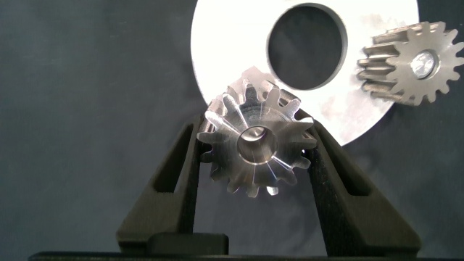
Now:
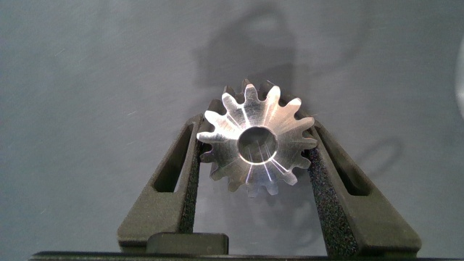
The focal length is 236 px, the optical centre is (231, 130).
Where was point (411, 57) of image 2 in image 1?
[163, 104]
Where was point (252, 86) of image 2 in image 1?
moved
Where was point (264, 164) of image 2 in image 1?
moved
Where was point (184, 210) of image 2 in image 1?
on the gripper
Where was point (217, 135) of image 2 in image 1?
moved
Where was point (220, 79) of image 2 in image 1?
[11, 177]
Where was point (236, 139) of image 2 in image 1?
moved
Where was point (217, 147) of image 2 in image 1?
moved
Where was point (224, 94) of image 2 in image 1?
moved
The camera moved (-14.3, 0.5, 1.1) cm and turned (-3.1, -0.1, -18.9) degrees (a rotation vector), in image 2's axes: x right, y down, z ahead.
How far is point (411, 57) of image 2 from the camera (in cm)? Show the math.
Match in image 1: (163, 104)
Lens distortion: small
Corrected for the turn = (163, 104) rotated by (3.1, 0.1, 18.9) degrees = (177, 70)
Shift in x = 177 - 411 = -234 px
Pixels from centre = 177 - 231 = -54 px
Depth = (focal length * move right - pixels from centre * move ahead) / shift = (236 * (-14.3) - (-54) * 1.1) / (-234) = (-3374.8 - (-59.4)) / (-234) = -3315.4 / (-234) = 14.2 cm
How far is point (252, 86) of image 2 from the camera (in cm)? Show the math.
Match in image 1: it moved, so can't triangulate
Depth ~ 9.2 cm
